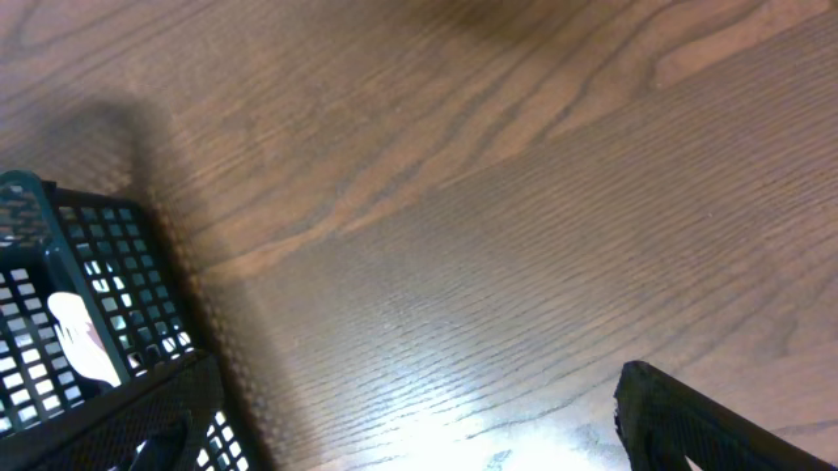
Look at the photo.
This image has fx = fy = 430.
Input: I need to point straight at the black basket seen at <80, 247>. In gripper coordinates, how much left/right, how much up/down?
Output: Left 200 mm and down 41 mm.
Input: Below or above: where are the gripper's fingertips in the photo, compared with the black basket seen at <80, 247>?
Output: Below.
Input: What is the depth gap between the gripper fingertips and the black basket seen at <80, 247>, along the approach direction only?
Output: 151 mm.
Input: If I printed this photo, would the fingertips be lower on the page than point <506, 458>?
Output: No.
